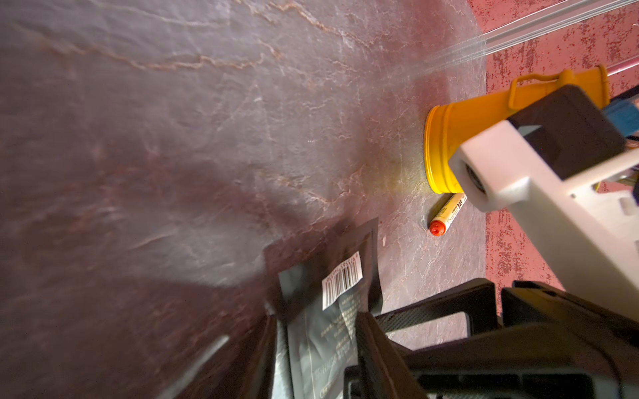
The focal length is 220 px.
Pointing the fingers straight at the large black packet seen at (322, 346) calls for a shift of 3 millimetres to the right and 35 millimetres down.
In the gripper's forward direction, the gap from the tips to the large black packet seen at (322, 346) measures 13 millimetres.
